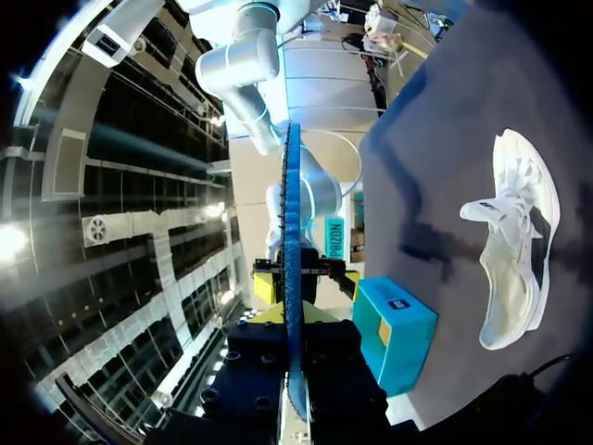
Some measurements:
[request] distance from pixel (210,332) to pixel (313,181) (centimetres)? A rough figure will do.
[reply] 807
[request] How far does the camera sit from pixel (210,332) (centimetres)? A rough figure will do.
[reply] 644
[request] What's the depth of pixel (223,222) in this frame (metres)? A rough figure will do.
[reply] 7.41
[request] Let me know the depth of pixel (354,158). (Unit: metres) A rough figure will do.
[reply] 2.07
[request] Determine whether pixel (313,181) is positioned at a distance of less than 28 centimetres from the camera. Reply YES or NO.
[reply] NO.
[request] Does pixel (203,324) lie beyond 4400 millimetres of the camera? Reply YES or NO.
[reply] YES.
